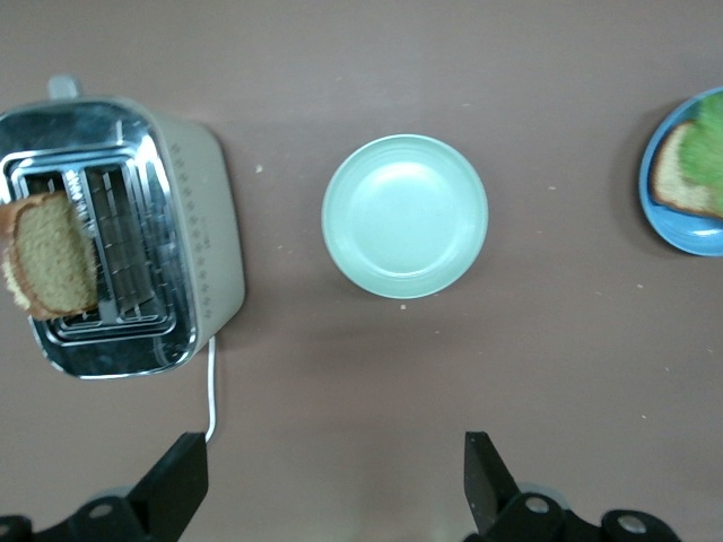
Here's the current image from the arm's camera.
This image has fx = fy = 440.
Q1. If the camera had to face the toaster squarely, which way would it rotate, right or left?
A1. Left.

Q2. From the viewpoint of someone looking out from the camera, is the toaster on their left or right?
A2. Left.

